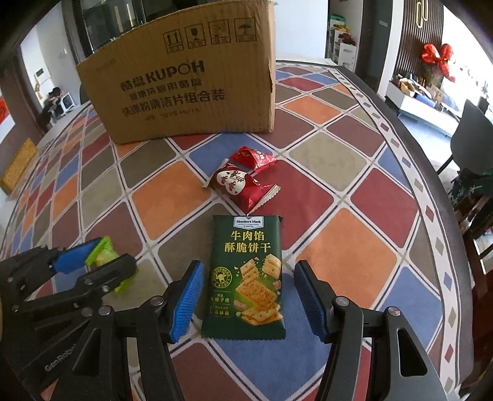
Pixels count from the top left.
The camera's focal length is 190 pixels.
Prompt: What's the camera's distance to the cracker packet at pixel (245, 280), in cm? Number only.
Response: 11.2

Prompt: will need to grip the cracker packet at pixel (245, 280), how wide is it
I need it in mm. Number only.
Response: 45

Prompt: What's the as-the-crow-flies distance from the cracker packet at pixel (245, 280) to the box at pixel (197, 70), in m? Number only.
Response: 0.180

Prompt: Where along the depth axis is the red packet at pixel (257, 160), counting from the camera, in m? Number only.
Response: 0.160

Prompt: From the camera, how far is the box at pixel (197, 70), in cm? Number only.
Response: 13.4

